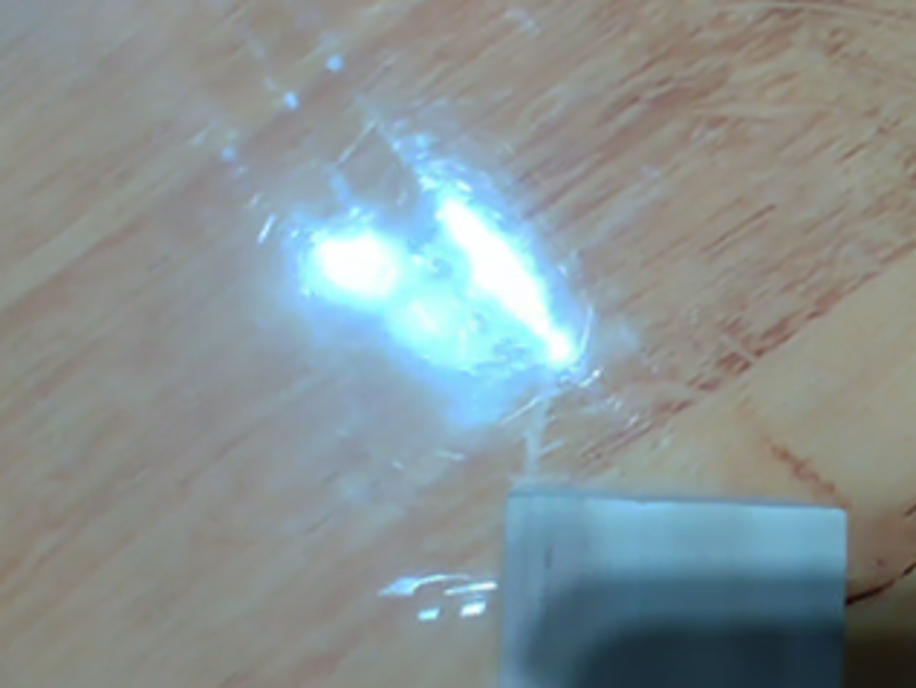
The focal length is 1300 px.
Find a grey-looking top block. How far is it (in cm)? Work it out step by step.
Position in the image: (677, 596)
Endpoints: (505, 667), (840, 684)
Size in pixels = √((840 − 505)² + (684 − 667)²) = 335 px
Real size ≈ 5.7 cm
Depth = focal length × real size ÷ size in pixels = 1300 × 5.7 ÷ 335 = 22.1 cm
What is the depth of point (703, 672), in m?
0.22
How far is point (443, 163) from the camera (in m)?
0.28
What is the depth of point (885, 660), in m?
0.28
